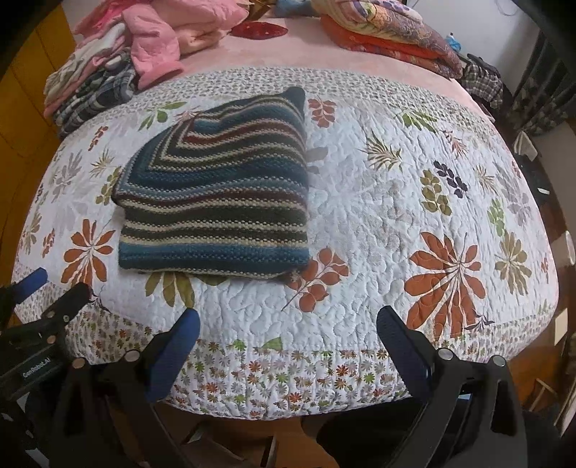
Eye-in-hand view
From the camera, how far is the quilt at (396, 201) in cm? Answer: 29.5 centimeters.
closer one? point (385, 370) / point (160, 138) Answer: Point (385, 370).
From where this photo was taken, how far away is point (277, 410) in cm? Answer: 20.2 centimeters.
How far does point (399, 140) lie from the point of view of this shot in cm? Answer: 34.2 centimeters.
